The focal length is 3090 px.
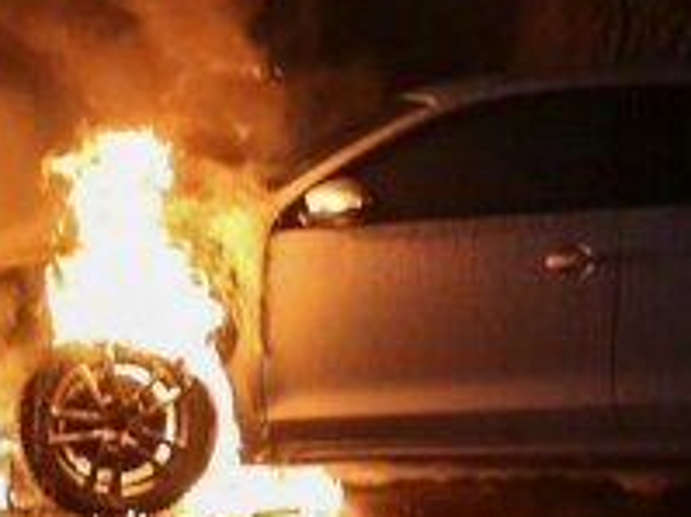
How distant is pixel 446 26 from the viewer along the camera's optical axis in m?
19.6

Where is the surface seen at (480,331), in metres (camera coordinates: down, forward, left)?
(0.25, 10.47, -0.46)

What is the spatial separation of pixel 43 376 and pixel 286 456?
0.86 m

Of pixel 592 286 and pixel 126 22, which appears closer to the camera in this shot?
pixel 592 286

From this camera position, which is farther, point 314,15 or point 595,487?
point 314,15

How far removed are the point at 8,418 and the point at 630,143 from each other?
2344mm

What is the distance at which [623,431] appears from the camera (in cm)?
1056

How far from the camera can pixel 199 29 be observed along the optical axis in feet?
40.4

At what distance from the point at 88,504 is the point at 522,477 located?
1.90 m

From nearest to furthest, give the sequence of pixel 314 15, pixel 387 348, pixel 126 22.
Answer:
pixel 387 348 → pixel 126 22 → pixel 314 15

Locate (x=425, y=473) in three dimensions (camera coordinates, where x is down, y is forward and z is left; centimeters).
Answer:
(81, 1162, -30)

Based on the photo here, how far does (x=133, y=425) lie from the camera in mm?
10458

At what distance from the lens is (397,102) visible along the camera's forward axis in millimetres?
11039

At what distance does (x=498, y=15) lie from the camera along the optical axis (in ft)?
64.7

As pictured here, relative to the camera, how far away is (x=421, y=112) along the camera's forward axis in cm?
1068

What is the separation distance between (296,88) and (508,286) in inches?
139

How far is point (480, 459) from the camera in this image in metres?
10.6

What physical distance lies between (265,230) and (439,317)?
658mm

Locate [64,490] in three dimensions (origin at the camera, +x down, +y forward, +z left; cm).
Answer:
(79, 1046, 95)

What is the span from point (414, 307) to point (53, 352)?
48.4 inches

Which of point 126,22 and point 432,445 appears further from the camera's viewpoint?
point 126,22

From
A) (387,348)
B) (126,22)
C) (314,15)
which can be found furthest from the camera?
(314,15)

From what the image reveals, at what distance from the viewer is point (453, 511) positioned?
10.9 m
